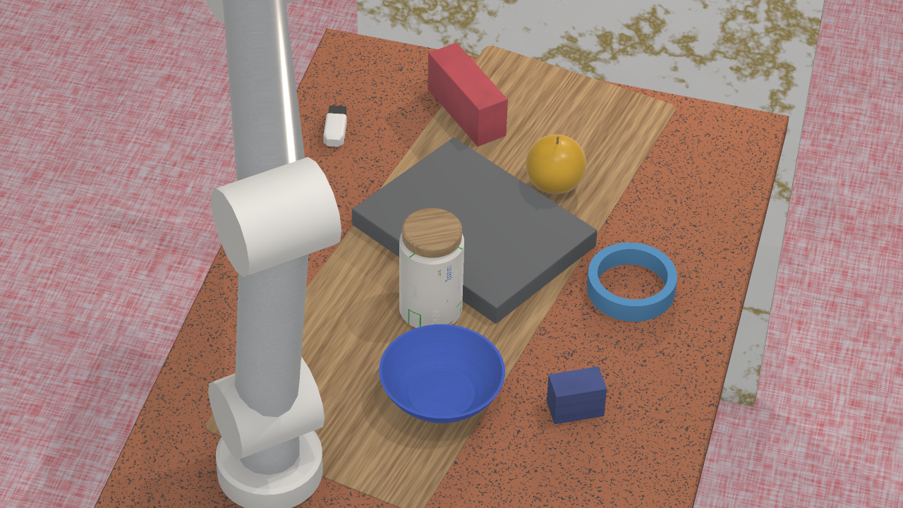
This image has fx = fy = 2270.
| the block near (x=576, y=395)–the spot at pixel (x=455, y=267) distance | 0.19 m. |
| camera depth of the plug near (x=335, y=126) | 2.62 m. |
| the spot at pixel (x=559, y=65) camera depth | 2.93 m. |
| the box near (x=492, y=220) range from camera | 2.50 m. |
